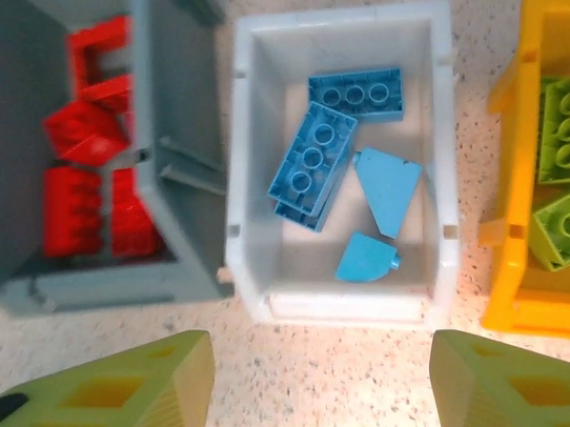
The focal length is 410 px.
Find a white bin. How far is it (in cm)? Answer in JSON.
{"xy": [340, 304], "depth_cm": 24.1}
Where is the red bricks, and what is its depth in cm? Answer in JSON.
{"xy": [83, 195], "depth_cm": 30.4}
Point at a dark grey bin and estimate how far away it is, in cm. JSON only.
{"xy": [171, 151], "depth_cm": 21.4}
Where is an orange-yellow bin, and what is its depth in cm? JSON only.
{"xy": [513, 258], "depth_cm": 19.5}
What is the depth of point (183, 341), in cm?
8.3
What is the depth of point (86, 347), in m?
0.312
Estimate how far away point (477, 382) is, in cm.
6.8
